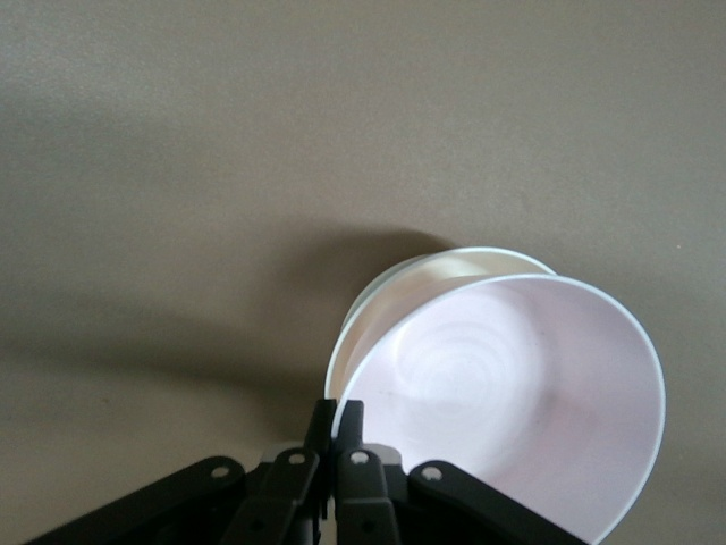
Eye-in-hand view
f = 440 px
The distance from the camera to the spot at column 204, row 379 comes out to 19.9 centimeters.
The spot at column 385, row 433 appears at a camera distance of 18.9 centimeters.
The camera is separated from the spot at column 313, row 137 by 18.6 centimeters.
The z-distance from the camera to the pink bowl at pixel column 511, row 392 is 20.5 centimeters.
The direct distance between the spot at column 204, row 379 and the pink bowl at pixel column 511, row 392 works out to 14.2 centimeters.
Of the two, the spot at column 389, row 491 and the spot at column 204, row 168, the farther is the spot at column 204, row 168.
